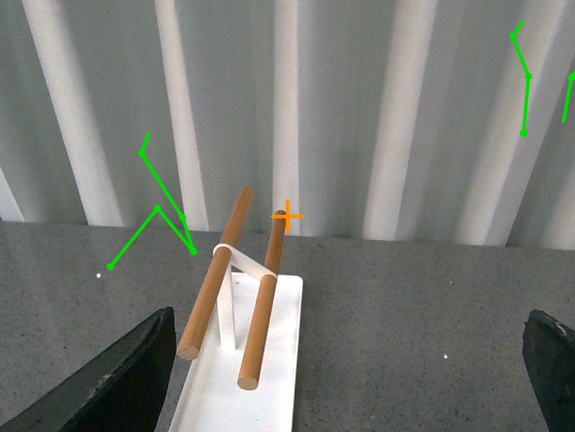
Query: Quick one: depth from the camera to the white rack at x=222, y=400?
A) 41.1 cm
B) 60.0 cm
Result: A
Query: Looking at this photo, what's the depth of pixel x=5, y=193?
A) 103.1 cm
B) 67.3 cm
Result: B
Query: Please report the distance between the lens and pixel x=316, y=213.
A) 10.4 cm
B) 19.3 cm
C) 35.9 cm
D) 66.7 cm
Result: D
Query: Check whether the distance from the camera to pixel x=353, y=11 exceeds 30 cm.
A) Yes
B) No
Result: A
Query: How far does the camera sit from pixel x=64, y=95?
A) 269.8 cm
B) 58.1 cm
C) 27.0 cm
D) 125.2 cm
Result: B
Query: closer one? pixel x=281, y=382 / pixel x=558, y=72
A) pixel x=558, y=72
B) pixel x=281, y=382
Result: B
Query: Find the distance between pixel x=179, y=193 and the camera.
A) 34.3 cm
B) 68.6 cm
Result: B
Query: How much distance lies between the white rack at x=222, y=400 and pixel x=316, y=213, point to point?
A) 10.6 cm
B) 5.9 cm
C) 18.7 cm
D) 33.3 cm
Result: D
